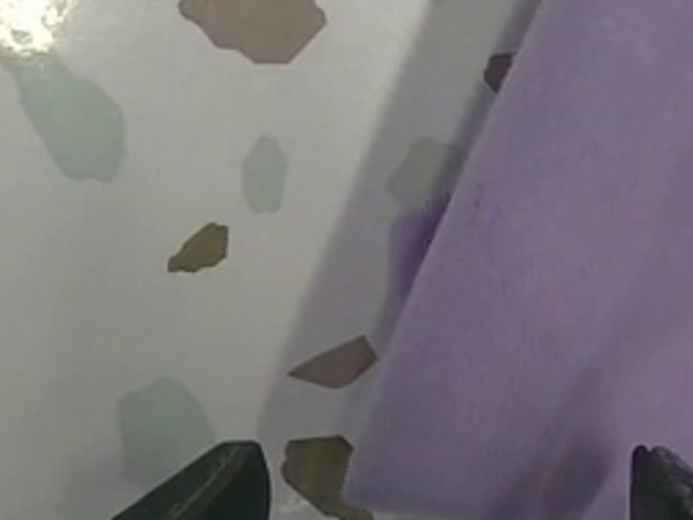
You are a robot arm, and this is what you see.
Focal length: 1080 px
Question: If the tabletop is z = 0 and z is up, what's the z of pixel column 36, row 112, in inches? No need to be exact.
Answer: 0 in.

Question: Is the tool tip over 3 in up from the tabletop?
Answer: No.

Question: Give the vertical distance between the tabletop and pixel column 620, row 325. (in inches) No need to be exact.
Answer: 1 in.

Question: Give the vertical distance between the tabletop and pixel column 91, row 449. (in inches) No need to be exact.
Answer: 0 in.

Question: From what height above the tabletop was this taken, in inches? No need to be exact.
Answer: 7 in.

